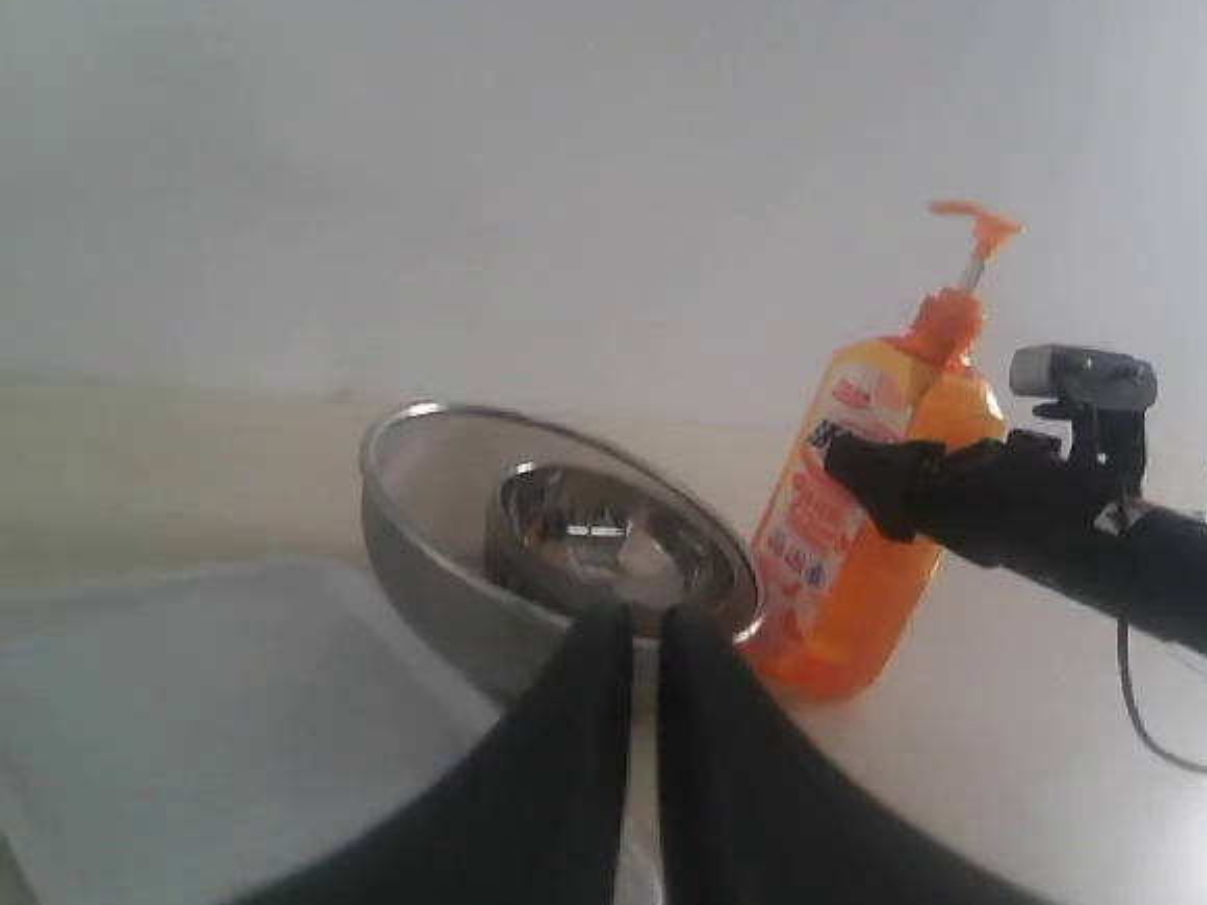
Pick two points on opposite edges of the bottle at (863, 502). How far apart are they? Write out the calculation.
True span ≈ 28.6 cm
Edge pixels: (775, 683), (1004, 218)
Span in pixels = √((1004 - 775)² + (683 - 218)²) = 518 px
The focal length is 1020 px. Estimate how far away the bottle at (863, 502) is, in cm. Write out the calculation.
Depth = focal length · true span / span in pixels = 1020 · 28.6 / 518 = 56.3 cm
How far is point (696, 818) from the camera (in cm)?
7.7
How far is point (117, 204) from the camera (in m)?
0.599
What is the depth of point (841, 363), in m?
0.573
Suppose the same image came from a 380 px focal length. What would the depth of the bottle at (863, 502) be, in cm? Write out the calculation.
Depth = focal length · true span / span in pixels = 380 · 28.6 / 518 = 21.0 cm
